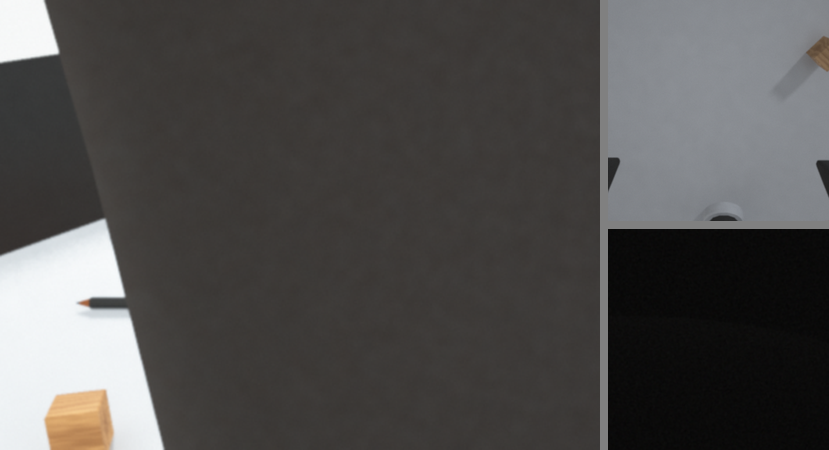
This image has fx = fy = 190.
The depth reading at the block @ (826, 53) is 22.6 centimetres.
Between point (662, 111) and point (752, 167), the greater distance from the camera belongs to point (752, 167).
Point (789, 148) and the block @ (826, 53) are 17.3 centimetres apart.
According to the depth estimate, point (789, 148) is 33.8 centimetres from the camera.
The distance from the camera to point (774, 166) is 36.2 centimetres.
